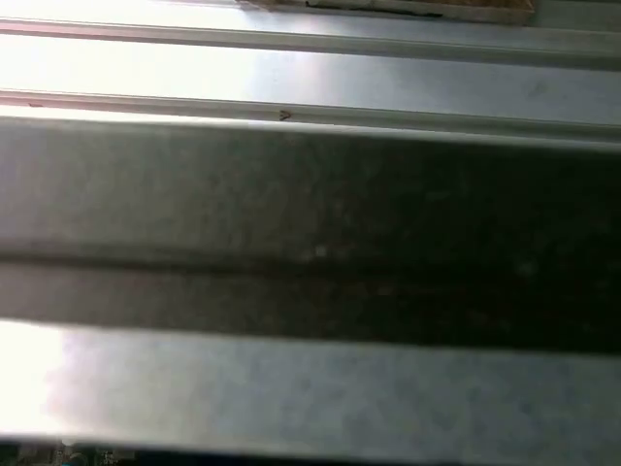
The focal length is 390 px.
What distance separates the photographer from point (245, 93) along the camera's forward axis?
20.1cm

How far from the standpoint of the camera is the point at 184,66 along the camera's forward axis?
0.664 ft

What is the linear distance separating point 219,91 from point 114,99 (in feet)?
0.18

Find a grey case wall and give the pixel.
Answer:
[310,244]

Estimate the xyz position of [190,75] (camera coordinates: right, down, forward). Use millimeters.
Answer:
(-62, -85, 202)

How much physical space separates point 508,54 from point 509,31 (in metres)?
0.01

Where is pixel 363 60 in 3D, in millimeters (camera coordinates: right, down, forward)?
(29, -94, 204)

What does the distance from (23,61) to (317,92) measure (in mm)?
157

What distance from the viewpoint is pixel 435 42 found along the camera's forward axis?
0.670 ft

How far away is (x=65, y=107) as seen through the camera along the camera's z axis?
7.87 inches

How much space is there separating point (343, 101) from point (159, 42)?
0.342 ft

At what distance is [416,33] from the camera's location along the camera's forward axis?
20.5cm

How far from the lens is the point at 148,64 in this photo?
202 millimetres

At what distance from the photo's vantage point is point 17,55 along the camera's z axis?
0.20 m

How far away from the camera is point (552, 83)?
20.2 centimetres
